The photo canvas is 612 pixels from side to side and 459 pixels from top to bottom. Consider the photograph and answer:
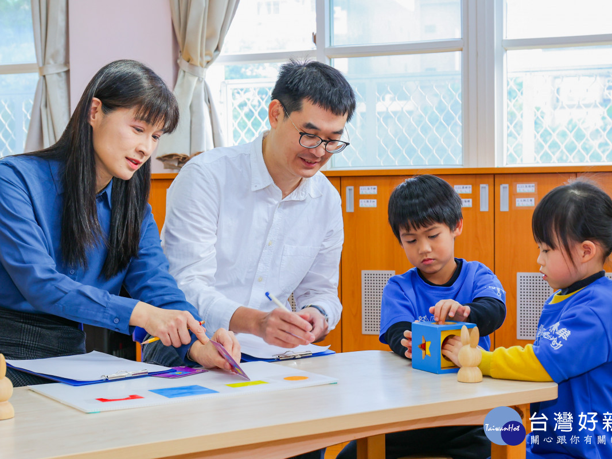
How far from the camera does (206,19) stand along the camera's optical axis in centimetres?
405

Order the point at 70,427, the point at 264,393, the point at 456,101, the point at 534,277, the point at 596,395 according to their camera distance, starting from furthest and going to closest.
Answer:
the point at 456,101
the point at 534,277
the point at 596,395
the point at 264,393
the point at 70,427

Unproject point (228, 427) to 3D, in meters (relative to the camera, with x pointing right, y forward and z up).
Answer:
(-0.11, 0.87, -0.29)

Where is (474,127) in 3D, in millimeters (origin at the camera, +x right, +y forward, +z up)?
(1109, 3902, 669)

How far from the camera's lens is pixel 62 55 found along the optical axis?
13.9 feet

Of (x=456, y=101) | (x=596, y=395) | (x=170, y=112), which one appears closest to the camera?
(x=596, y=395)

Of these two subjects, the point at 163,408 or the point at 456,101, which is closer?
the point at 163,408

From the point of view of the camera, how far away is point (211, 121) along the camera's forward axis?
4105 mm

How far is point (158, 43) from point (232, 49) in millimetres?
529

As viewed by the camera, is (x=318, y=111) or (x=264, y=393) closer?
(x=264, y=393)

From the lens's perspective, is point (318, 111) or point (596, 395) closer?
point (596, 395)

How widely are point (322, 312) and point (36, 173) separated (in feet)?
2.80

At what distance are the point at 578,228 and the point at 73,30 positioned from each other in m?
3.82

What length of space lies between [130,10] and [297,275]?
3.01 metres

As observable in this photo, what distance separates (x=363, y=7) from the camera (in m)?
4.07

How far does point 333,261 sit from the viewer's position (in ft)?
6.50

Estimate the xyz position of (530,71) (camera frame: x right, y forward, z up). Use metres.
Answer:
(1.47, 3.89, 1.04)

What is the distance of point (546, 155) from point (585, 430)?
293 centimetres

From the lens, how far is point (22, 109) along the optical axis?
4.55 meters

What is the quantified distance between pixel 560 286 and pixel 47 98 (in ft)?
12.6

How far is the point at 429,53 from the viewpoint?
399 cm

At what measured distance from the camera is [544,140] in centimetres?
386

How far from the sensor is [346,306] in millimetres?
3558
